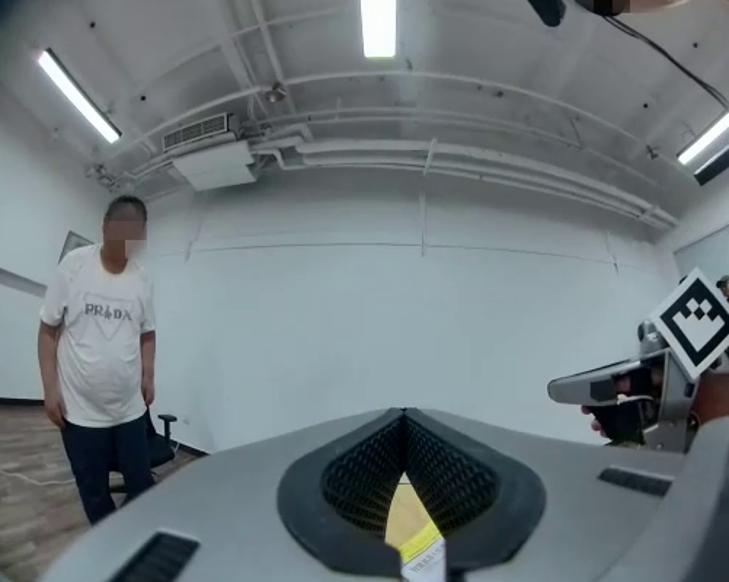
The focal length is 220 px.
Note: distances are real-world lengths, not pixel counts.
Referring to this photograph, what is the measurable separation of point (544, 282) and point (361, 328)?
1817mm

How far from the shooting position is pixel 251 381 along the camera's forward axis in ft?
5.954

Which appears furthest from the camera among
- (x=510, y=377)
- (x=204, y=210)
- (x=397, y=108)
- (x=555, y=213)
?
(x=204, y=210)

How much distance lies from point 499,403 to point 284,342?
192.5 cm

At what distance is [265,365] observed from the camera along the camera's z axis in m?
1.841

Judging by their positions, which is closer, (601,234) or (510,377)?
(510,377)

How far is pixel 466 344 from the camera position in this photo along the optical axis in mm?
1669

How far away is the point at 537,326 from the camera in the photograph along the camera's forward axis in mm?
1610

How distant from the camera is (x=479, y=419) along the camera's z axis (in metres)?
1.477

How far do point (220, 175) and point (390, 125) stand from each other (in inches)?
76.03

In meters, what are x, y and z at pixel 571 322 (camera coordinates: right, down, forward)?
(1.987, 0.286, 1.564)

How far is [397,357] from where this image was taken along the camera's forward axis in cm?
171.8

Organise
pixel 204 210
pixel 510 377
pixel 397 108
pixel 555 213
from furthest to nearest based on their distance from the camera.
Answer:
pixel 204 210
pixel 555 213
pixel 397 108
pixel 510 377

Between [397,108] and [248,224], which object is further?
[248,224]

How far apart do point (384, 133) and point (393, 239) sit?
1.338 m

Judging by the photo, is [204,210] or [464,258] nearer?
[464,258]

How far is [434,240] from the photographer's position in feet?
6.487

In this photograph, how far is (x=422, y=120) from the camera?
1.743 m

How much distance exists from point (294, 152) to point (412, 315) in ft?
6.297

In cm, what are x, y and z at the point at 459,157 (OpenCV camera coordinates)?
(80.3, -120.9, 169.1)

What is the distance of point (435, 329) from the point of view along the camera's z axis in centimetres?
173.9

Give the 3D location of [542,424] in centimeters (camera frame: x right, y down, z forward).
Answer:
(153.7, 118.9, 136.3)

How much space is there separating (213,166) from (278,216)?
907 millimetres
